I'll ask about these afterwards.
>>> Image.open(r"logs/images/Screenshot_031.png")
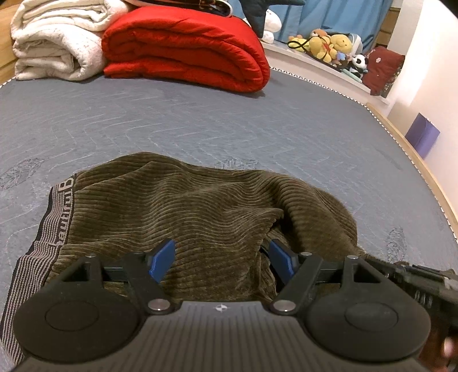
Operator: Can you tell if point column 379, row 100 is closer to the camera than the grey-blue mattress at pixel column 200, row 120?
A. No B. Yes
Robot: A
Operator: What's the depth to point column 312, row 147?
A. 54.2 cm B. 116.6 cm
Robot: A
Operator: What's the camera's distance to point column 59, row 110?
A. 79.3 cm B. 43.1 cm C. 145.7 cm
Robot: B
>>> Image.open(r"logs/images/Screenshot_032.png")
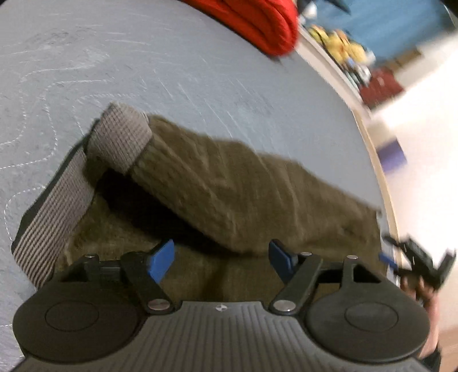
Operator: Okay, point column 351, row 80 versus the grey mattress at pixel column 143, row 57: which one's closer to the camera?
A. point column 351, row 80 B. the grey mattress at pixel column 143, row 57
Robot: B
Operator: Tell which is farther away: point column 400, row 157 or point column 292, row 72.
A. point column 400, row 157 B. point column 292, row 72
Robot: A
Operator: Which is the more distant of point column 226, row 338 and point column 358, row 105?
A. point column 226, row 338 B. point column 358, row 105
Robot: B
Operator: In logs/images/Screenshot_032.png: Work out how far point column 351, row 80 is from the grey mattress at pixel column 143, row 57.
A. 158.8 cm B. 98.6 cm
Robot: A
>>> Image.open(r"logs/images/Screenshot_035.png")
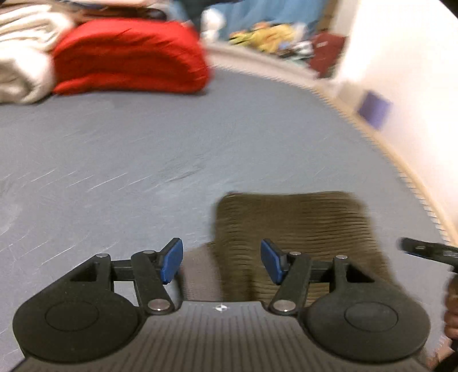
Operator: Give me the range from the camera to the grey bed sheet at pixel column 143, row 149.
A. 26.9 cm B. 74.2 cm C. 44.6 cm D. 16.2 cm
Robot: C
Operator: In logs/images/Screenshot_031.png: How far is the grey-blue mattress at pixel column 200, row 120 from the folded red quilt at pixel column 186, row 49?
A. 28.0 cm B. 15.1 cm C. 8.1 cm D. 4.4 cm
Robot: A
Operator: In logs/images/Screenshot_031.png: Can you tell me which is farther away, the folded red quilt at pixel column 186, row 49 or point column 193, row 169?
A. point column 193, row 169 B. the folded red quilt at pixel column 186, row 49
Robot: B
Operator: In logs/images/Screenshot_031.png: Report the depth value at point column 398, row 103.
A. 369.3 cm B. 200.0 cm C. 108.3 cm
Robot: C
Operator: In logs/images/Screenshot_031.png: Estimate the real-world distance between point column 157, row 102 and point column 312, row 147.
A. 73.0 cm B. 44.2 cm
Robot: B
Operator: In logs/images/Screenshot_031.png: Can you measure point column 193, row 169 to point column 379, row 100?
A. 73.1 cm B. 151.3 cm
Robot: B
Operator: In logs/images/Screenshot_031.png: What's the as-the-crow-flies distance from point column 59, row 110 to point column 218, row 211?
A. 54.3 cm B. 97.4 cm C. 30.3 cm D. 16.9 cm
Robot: A
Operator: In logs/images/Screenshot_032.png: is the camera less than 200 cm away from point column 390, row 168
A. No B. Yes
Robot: B
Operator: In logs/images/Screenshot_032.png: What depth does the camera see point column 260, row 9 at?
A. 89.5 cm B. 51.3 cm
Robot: B
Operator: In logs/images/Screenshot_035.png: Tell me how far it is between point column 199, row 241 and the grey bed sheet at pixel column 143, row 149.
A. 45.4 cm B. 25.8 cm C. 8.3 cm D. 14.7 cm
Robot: B
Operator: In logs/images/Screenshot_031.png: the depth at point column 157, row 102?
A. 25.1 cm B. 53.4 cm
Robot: B
